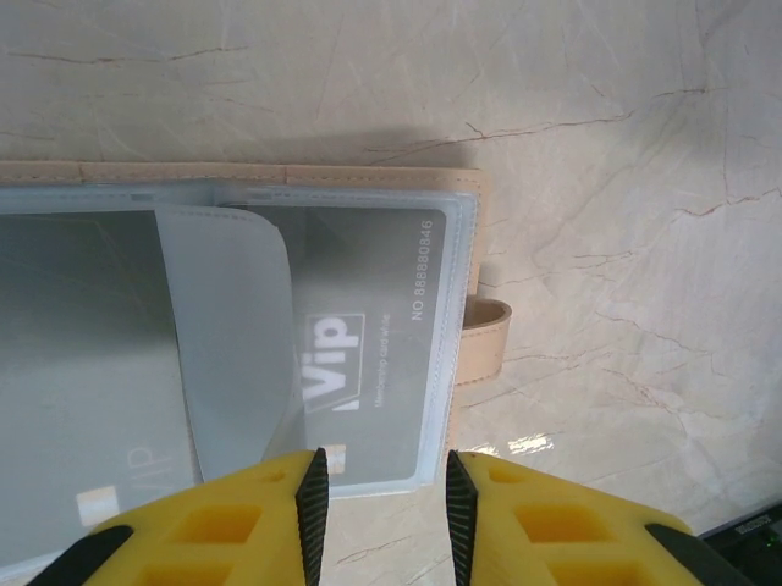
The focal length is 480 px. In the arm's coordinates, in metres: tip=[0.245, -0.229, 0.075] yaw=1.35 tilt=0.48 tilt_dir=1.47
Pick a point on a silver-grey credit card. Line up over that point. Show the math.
Silver-grey credit card: pixel (364, 263)
Spot straight below the gripper: (312, 370)
Error right in the picture ≈ 0.015 m
Error up in the picture ≈ 0.028 m
Picture right, in the arm's axes = (cos(yaw), sin(yaw)) = (cos(1.35), sin(1.35)) = (0.219, 0.976)
Picture up, in the arm's axes = (-sin(yaw), cos(yaw)) = (-0.976, 0.219)
Move = error right × picture right + error up × picture up = 0.015 × (0.219, 0.976) + 0.028 × (-0.976, 0.219) = (-0.024, 0.021) m
Target = tip + move = (0.245, -0.229) + (-0.024, 0.021) = (0.221, -0.208) m
Length of the move = √((-0.024)² + 0.021²) = 0.032 m
Lined up before the move (within 0.02 m)? 0.032 ≥ 0.02, so no
